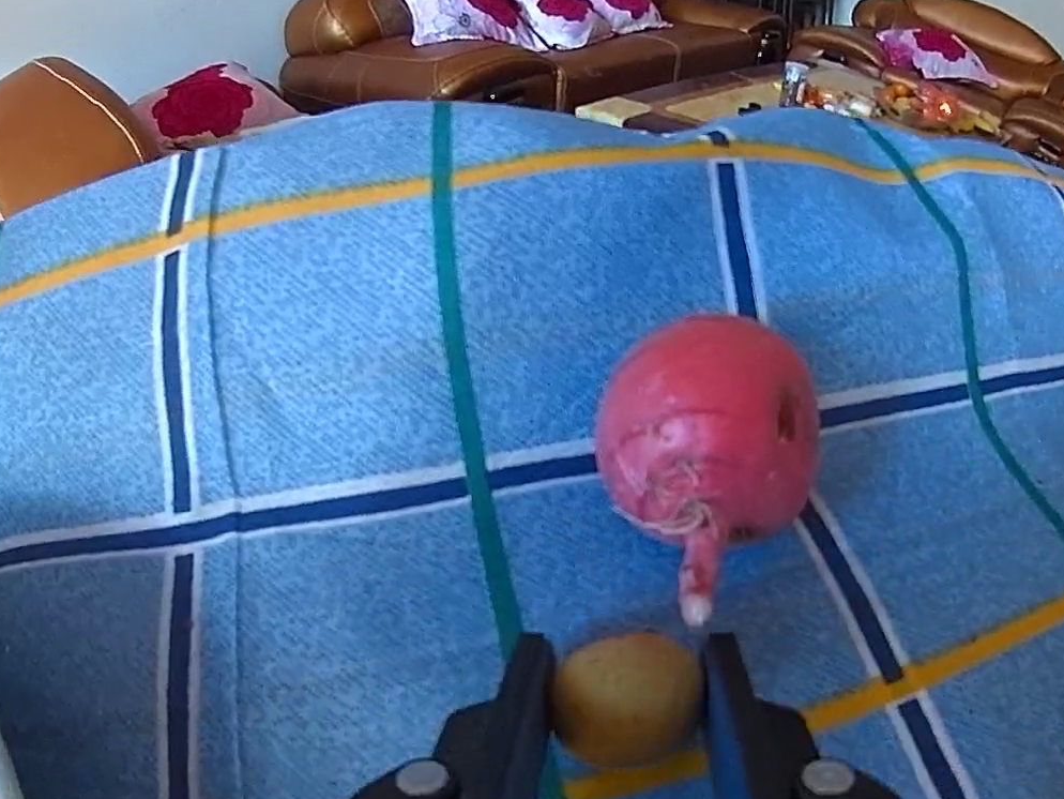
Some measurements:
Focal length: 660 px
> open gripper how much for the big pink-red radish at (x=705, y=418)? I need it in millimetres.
Measured across, the big pink-red radish at (x=705, y=418) comes to 48 millimetres.
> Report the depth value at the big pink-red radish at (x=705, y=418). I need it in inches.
The range from the camera to the big pink-red radish at (x=705, y=418) is 5.0 inches.
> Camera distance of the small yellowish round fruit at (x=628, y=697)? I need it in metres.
The small yellowish round fruit at (x=628, y=697) sits 0.104 metres from the camera.
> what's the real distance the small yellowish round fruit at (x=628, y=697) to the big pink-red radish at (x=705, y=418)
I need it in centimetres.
Between the small yellowish round fruit at (x=628, y=697) and the big pink-red radish at (x=705, y=418), the distance is 5.5 centimetres.
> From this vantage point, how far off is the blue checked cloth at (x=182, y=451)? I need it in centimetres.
The blue checked cloth at (x=182, y=451) appears at a camera distance of 14.1 centimetres.
